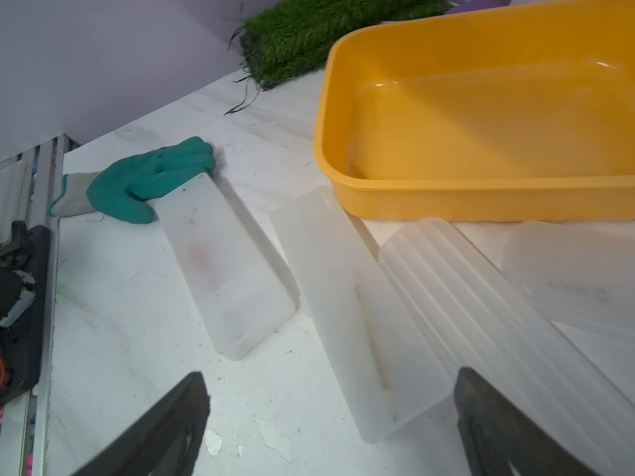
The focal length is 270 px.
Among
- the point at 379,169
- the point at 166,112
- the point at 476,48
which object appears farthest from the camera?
the point at 166,112

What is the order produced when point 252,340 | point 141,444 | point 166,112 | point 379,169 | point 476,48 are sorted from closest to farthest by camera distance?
point 141,444
point 252,340
point 379,169
point 476,48
point 166,112

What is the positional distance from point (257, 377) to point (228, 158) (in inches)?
10.41

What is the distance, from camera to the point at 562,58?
32.4 centimetres

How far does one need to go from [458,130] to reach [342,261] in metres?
0.21

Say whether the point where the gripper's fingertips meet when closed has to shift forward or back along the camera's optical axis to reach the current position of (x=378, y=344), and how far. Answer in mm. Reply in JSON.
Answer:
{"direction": "forward", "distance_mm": 116}

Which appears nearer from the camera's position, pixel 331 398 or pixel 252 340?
pixel 331 398

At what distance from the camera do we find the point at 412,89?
14.44 inches

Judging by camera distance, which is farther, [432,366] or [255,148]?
[255,148]

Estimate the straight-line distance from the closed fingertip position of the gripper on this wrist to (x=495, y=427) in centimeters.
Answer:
5.1

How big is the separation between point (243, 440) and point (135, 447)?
0.530ft

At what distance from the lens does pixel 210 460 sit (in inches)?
7.76

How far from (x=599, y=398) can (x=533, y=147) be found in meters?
0.23

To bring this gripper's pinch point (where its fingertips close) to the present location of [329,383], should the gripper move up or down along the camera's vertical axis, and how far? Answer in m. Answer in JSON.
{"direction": "down", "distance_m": 0.055}

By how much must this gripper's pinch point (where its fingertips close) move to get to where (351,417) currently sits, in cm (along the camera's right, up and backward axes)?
(2.0, -7.1, -9.7)

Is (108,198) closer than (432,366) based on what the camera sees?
No

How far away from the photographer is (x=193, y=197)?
0.988 ft

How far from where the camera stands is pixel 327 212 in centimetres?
26.5

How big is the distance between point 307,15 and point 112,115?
1.258 feet

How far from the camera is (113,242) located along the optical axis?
0.32 metres

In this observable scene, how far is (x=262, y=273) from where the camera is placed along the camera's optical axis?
0.803 feet

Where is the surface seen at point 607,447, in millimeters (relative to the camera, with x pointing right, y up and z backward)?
(177, -119, -159)

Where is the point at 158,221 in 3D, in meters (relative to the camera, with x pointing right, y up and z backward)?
(-0.191, 0.018, -0.329)

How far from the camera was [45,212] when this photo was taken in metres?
0.38

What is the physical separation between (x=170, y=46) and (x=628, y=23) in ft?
2.06

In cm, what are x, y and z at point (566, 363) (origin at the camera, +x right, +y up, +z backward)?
(17.5, -8.2, -18.3)

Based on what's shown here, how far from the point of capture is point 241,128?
0.40 m
